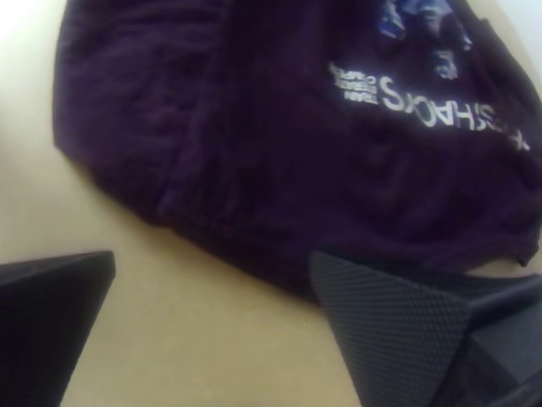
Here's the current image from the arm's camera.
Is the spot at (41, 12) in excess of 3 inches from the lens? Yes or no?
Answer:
yes
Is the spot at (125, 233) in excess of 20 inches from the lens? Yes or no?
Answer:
no
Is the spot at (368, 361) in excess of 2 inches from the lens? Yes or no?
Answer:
yes
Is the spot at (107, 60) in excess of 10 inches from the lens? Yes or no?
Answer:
no
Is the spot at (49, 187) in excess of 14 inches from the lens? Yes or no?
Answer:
no
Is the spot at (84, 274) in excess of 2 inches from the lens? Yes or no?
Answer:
yes
